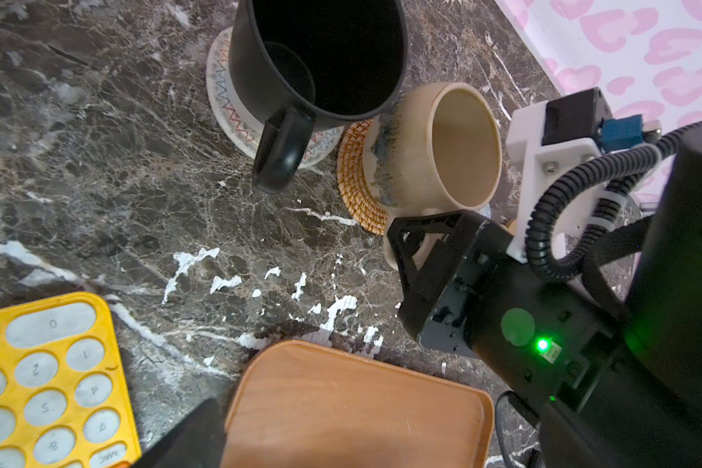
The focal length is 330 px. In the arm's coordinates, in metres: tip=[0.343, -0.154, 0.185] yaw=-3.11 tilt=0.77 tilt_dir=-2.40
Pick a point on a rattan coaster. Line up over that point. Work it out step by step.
Rattan coaster: at (372, 219)
Spot straight below the gripper: (228, 308)
Gap right in the image ≈ 0.118 m
Gap up in the image ≈ 0.060 m
Image right, in the arm's axes = (cos(yaw), sin(yaw)) = (cos(-3.11), sin(-3.11)) = (-1.000, -0.032)
Image up, in the arm's axes = (-sin(yaw), cos(yaw)) = (0.032, -1.000)
Move = gap right × image right + gap up × image up = 0.118 × (-1.000, -0.032) + 0.060 × (0.032, -1.000) = (-0.116, -0.064) m
Target = tip + move = (0.343, -0.154) + (-0.116, -0.064) = (0.227, -0.218) m
Distance to move = √((-0.116)² + (-0.064)²) = 0.132 m
Lined up before moving (within 0.02 m)? 0.132 ≥ 0.02, so no
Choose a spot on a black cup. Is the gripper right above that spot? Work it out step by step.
Black cup: at (320, 30)
Spot straight below the gripper: (228, 308)
Gap right in the image ≈ 0.048 m
Gap up in the image ≈ 0.178 m
Image right, in the arm's axes = (cos(yaw), sin(yaw)) = (cos(-3.11), sin(-3.11)) = (-1.000, -0.032)
Image up, in the arm's axes = (-sin(yaw), cos(yaw)) = (0.032, -1.000)
Move = gap right × image right + gap up × image up = 0.048 × (-1.000, -0.032) + 0.178 × (0.032, -1.000) = (-0.042, -0.180) m
Target = tip + move = (0.343, -0.154) + (-0.042, -0.180) = (0.301, -0.334) m
Distance to move = √((-0.042)² + (-0.180)²) = 0.185 m
Lined up (within 0.02 m)? 0.185 ≥ 0.02, so no
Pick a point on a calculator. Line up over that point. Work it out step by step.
Calculator: at (29, 437)
Spot straight below the gripper: (228, 308)
Gap right in the image ≈ -0.098 m
Gap up in the image ≈ -0.048 m
Image right, in the arm's axes = (cos(yaw), sin(yaw)) = (cos(-3.11), sin(-3.11)) = (-1.000, -0.032)
Image up, in the arm's axes = (-sin(yaw), cos(yaw)) = (0.032, -1.000)
Move = gap right × image right + gap up × image up = -0.098 × (-1.000, -0.032) + (-0.048) × (0.032, -1.000) = (0.096, 0.051) m
Target = tip + move = (0.343, -0.154) + (0.096, 0.051) = (0.439, -0.103) m
Distance to move = √(0.096² + 0.051²) = 0.109 m
Lined up before moving (within 0.02 m)? 0.109 ≥ 0.02, so no
